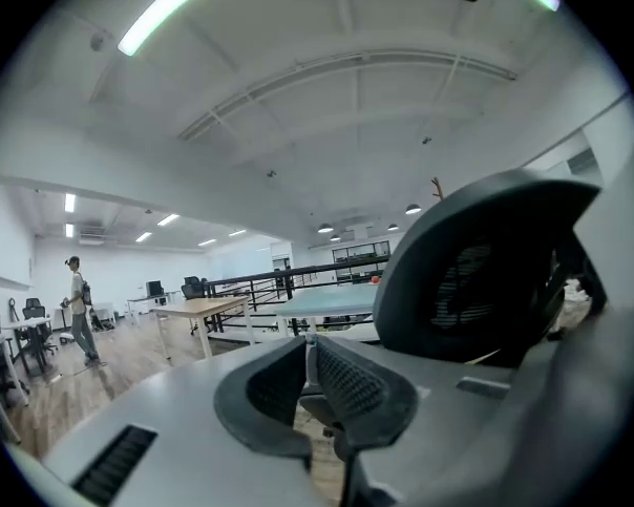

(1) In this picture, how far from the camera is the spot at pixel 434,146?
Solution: 3.37 m
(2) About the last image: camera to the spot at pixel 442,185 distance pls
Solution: 4.68 m
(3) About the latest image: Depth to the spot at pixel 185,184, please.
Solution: 2.12 m
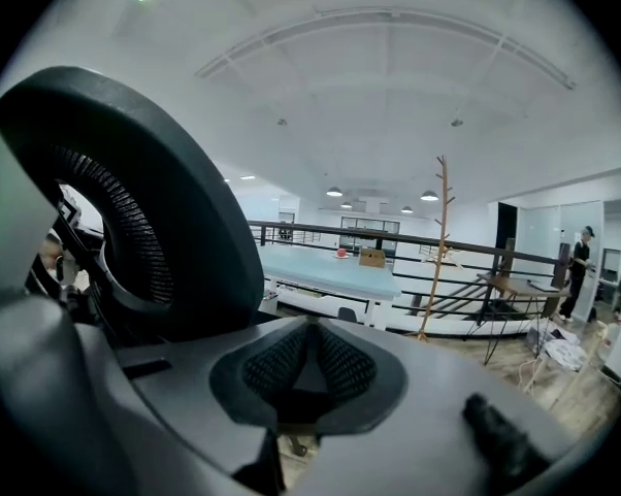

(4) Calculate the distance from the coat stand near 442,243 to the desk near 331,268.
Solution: 0.94 m
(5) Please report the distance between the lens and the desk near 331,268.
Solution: 1.05 m
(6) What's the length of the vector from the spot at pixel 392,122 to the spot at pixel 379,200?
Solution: 4.83 m
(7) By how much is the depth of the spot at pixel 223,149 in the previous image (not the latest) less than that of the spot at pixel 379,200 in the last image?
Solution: 4.69 m
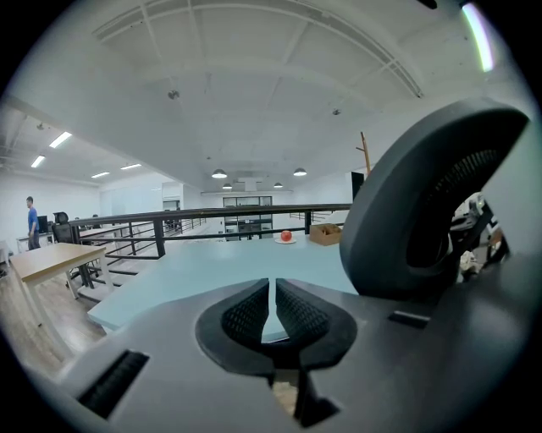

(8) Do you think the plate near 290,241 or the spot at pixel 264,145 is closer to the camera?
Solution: the plate near 290,241
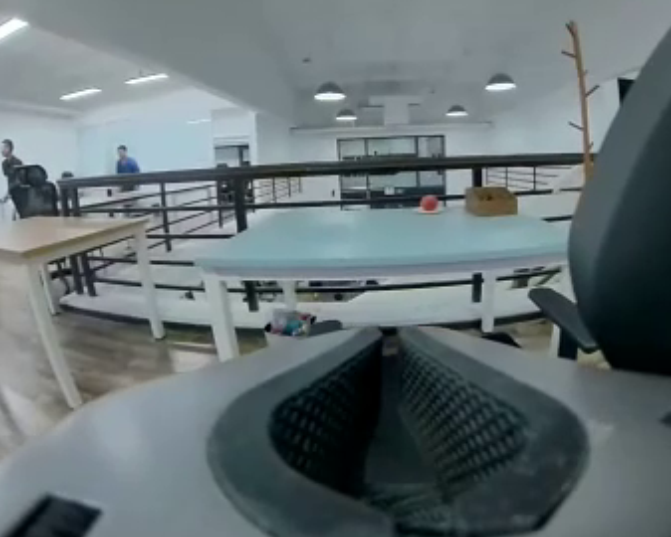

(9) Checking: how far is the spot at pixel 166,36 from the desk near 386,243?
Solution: 3.63 m
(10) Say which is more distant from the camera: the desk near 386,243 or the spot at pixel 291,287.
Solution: the spot at pixel 291,287
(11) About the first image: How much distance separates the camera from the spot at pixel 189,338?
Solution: 2.43 m
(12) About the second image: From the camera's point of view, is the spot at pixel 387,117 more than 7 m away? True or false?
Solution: false
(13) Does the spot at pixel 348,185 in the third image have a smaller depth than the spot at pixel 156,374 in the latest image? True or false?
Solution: false
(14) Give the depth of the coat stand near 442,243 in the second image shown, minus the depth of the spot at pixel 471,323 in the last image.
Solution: -0.75 m
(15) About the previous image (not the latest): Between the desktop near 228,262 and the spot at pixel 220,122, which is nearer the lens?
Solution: the desktop near 228,262
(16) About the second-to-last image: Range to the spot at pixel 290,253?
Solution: 0.73 m
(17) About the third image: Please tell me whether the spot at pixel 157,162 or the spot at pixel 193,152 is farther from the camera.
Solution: the spot at pixel 193,152
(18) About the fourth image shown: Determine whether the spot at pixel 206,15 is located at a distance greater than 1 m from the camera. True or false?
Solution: true
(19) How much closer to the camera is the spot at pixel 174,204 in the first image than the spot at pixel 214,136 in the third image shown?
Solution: 1.91 m
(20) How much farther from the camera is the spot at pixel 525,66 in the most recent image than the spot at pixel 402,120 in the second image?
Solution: 2.32 m
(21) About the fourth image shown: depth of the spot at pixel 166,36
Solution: 2.60 m
